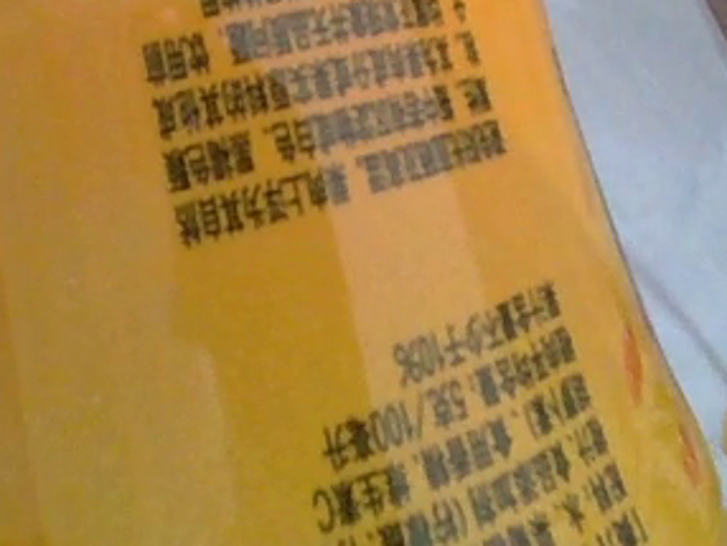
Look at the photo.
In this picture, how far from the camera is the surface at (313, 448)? 5.9cm.
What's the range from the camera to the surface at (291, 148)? 6.0cm.
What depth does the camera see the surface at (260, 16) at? 6.0cm.
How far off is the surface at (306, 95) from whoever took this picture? 6.0cm.
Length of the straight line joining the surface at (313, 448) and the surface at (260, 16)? 2.6cm.
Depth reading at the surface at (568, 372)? 6.7cm.
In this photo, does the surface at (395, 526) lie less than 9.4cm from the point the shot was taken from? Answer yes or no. Yes.
